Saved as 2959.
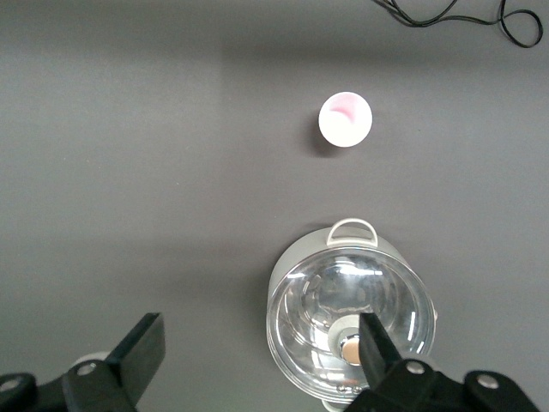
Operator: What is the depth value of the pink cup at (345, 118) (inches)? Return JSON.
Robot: {"result_in": 21.8}
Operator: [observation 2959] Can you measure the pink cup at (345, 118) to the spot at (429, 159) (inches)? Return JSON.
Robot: {"result_in": 6.3}
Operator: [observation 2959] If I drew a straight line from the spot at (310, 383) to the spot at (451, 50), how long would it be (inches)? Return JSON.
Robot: {"result_in": 22.3}
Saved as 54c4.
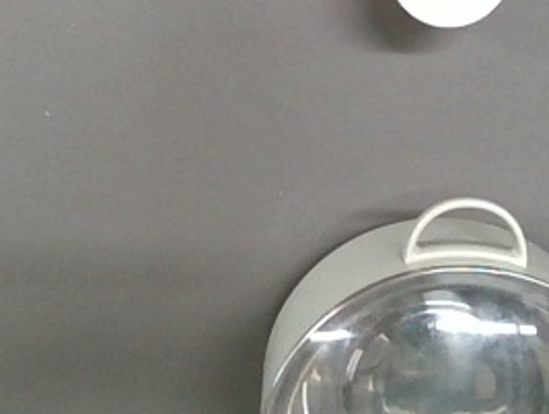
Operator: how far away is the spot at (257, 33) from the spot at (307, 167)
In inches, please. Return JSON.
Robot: {"result_in": 4.0}
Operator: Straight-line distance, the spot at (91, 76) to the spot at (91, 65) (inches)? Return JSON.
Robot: {"result_in": 0.4}
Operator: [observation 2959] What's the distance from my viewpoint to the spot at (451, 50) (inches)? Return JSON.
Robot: {"result_in": 21.0}
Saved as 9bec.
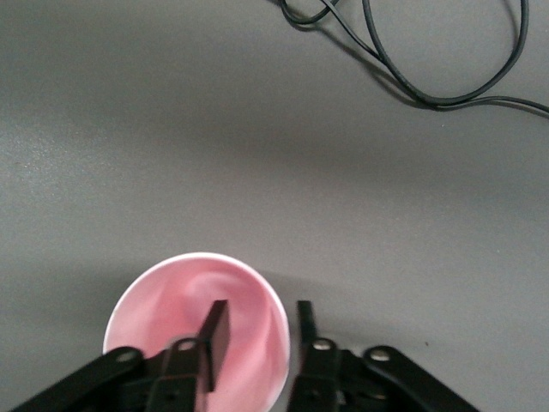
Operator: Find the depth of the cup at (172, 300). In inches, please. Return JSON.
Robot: {"result_in": 7.0}
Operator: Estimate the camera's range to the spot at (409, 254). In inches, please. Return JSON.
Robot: {"result_in": 8.9}
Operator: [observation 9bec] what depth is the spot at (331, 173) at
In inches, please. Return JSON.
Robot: {"result_in": 9.0}
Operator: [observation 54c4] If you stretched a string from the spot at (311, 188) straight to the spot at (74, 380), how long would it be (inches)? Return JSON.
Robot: {"result_in": 9.3}
